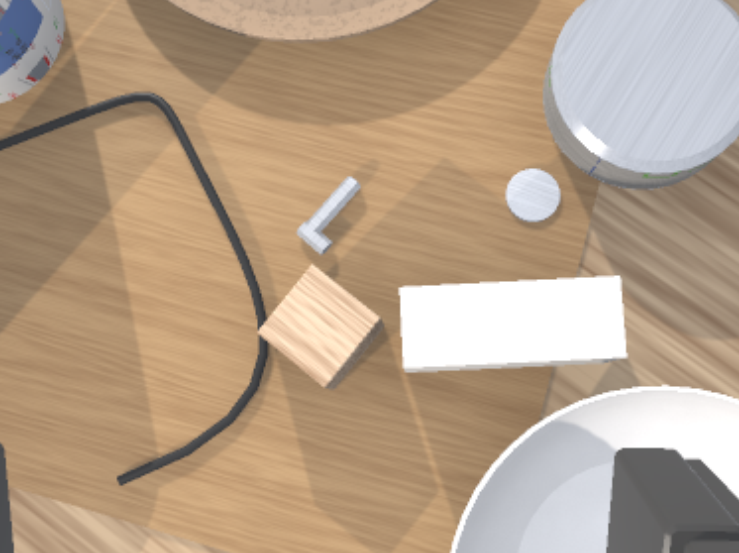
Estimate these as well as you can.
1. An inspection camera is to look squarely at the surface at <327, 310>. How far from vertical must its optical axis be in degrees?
around 0°
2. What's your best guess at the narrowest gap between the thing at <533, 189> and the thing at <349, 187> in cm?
around 6.5 cm
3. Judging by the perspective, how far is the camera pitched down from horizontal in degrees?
around 81°
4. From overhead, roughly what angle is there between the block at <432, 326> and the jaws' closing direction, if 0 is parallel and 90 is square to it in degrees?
around 3°
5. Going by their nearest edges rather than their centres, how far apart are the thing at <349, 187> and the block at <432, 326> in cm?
around 4.0 cm
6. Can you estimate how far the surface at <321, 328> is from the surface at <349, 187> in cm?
around 7.2 cm
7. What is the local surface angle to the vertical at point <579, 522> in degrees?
around 90°
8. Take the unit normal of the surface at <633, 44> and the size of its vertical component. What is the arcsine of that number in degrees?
around 90°
